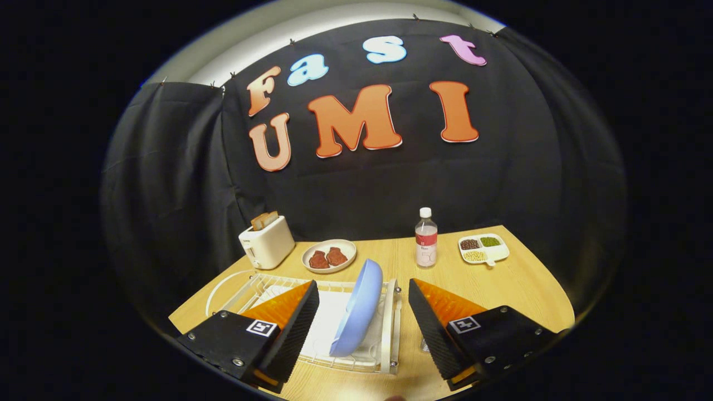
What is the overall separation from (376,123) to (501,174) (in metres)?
0.537

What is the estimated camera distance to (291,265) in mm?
568

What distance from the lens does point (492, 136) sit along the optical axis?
50.9 cm

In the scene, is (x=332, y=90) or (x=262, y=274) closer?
(x=262, y=274)

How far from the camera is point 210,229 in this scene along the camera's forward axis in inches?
28.42

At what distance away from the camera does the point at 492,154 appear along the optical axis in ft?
1.754

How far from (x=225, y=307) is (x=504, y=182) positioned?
0.999m

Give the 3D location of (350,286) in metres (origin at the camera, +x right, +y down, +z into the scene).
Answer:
(-0.026, 0.193, 0.356)

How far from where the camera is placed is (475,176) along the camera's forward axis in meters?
0.583

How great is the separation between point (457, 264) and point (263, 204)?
0.945m

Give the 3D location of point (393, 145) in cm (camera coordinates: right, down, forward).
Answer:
(11.5, -26.4, 62.7)

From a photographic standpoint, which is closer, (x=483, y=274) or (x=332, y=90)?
(x=483, y=274)

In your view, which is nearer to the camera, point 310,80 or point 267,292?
point 267,292

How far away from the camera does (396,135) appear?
2.005 feet

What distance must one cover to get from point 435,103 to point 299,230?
89.7 cm

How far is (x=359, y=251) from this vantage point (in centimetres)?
60.2

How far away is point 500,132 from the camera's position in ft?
1.609

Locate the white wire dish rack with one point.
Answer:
[390,335]
